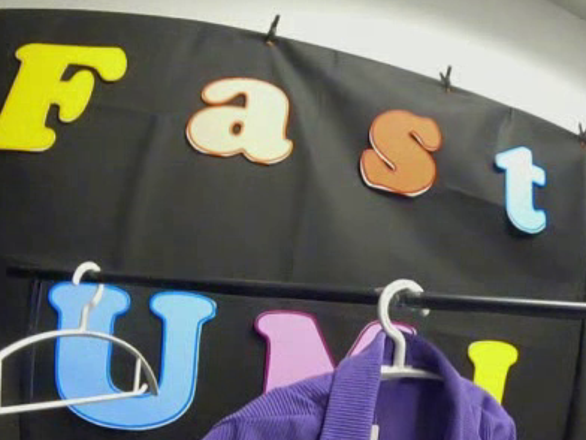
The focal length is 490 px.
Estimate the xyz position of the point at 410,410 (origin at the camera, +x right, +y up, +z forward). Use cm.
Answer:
(12.2, -22.5, 45.2)

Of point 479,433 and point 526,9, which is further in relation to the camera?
point 526,9

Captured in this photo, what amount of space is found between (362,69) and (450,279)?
0.71 metres

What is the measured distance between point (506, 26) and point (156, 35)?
1427mm

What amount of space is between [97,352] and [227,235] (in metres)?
0.39

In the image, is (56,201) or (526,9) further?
(526,9)

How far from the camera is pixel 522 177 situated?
50.11 inches

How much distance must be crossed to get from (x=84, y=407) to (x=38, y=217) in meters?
0.46

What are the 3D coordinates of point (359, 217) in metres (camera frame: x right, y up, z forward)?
(0.156, 0.008, 1.125)

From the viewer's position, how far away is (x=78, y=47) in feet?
3.68

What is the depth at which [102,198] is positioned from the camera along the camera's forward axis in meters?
0.99

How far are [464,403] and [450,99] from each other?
1132 millimetres

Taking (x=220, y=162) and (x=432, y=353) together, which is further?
(x=220, y=162)

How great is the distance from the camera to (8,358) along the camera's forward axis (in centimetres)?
81.3

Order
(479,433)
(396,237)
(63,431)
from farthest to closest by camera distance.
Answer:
(396,237) > (63,431) > (479,433)

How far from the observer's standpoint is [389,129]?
4.048 feet

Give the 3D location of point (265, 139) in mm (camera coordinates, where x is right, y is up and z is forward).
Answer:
(-68, 220, 1138)

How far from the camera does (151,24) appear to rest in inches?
47.42

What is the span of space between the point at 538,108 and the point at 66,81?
5.077 feet

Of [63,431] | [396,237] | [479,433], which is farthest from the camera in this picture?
[396,237]

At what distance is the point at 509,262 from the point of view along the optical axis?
1179 millimetres

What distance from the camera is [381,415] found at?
44.6 cm

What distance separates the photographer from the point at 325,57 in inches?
50.80
